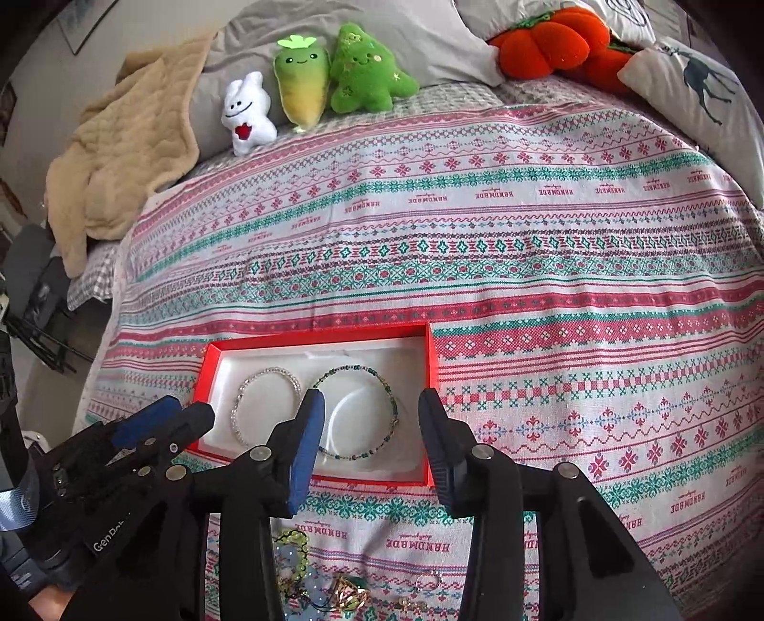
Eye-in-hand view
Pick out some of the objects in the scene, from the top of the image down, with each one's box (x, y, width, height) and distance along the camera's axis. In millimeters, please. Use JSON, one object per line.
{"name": "white plush toy", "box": [221, 71, 56, 85], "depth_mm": 451}
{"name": "red box", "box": [188, 322, 250, 165], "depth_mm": 220}

